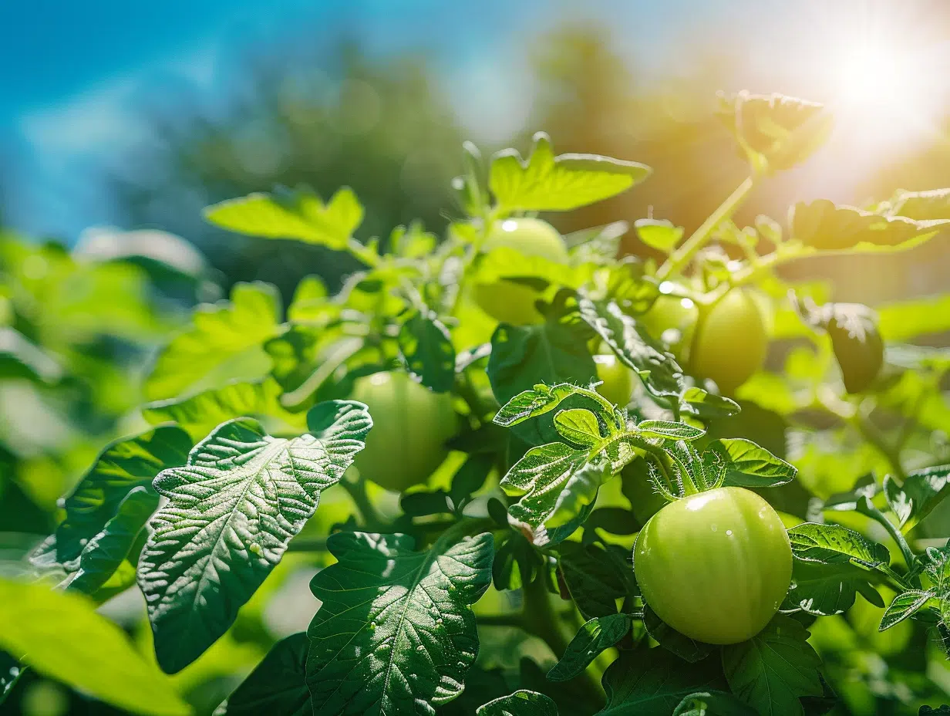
The width across the small green tomato at (715, 565) works out to 5 cm.
The object referred to as the serrated green leaf at (236, 520) is roughly 9 cm long.
